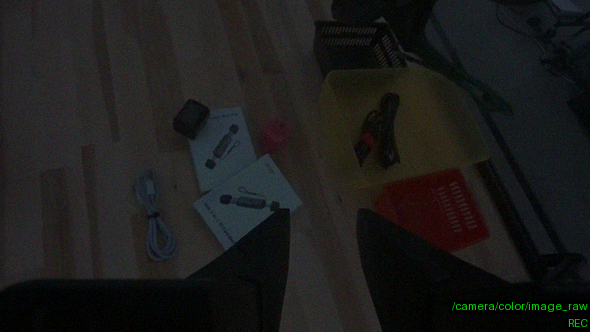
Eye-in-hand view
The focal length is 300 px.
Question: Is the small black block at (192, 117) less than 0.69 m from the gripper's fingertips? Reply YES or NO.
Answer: YES.

